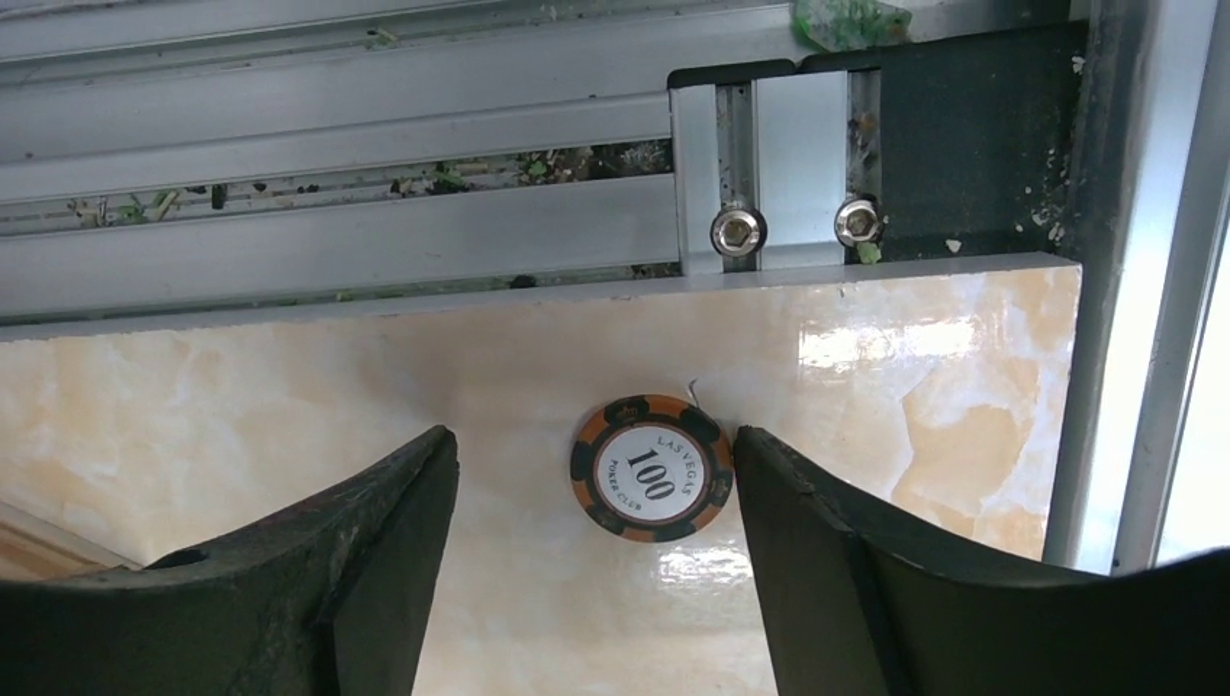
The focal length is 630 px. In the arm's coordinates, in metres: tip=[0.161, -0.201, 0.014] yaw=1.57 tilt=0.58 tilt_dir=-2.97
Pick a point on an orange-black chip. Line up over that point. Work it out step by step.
Orange-black chip: pixel (651, 467)
Spot straight below the gripper: (600, 433)
Offset right in the image ≈ 0.013 m
Offset up in the image ≈ -0.009 m
Image right, in the arm's axes = (cos(yaw), sin(yaw)) = (cos(1.57), sin(1.57)) = (0.001, 1.000)
Image up, in the arm's axes = (-sin(yaw), cos(yaw)) = (-1.000, 0.001)
Move = offset right × image right + offset up × image up = 0.013 × (0.001, 1.000) + (-0.009) × (-1.000, 0.001) = (0.009, 0.013) m
Goal = tip + move = (0.161, -0.201) + (0.009, 0.013) = (0.170, -0.188) m
Length of the move = √(0.009² + 0.013²) = 0.016 m
Lined up to begin with (within 0.02 m)? 0.016 < 0.02, so yes
